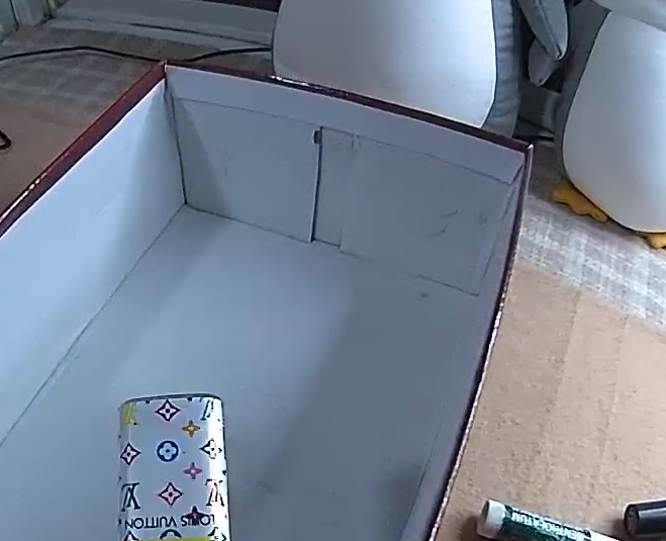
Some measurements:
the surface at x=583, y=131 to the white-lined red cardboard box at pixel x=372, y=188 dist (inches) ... 7
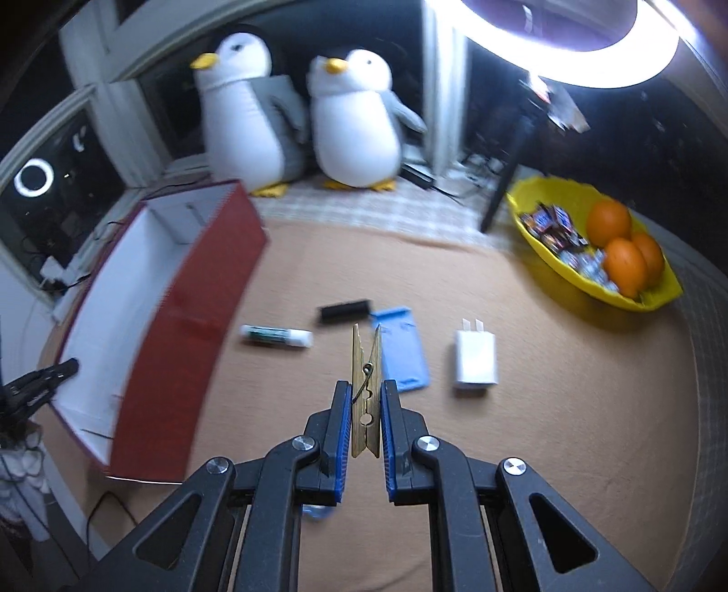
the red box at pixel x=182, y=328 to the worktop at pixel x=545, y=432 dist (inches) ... 13
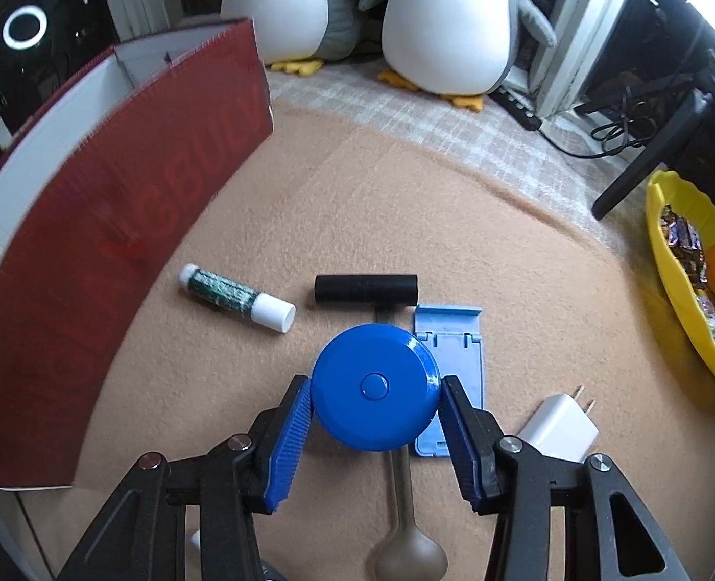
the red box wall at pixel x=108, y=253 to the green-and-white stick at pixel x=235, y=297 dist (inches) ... 3
